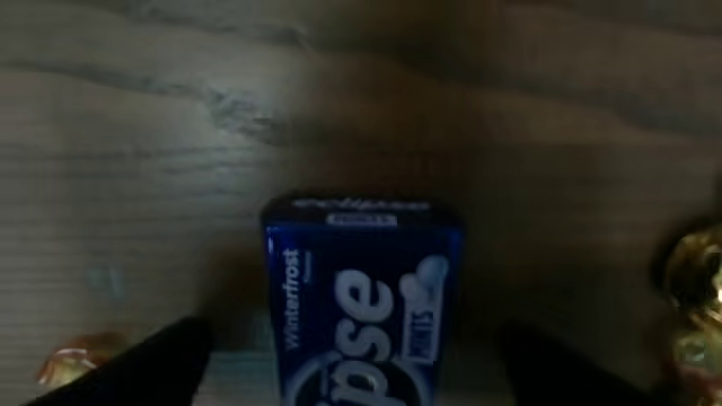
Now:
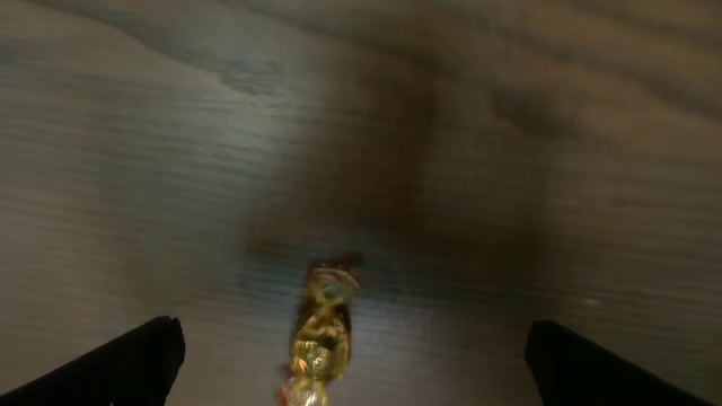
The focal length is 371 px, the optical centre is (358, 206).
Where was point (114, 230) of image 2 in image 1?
out of view
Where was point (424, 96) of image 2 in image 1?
[114, 113]
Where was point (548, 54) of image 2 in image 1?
[260, 28]
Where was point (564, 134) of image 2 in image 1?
[315, 133]
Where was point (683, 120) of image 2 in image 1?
[472, 87]
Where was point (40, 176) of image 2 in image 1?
out of view
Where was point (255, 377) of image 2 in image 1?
out of view
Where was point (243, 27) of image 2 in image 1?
out of view
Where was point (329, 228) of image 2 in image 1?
[55, 298]
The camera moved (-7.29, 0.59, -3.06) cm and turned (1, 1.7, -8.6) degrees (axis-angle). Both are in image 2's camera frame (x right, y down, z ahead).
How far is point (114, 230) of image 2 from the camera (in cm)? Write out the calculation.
Match in image 1: out of view, so can't triangulate
Depth: about 12.2 cm
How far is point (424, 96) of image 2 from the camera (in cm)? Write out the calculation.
Match in image 1: (114, 113)
Lens distortion: small
Without the rotation = (114, 113) rotated by (-1, -1.7, 8.6) degrees = (116, 81)
Disparity in x = 116 - 424 = -308 px
Pixels from centre = 116 - 358 = -242 px
Depth = (focal length * move right - pixels from centre * move ahead) / disparity = (371 * (-7.29) - (-242) * (-3.06)) / (-308) = (-2704.59 - 740.52) / (-308) = -3445.11 / (-308) = 11.2 cm
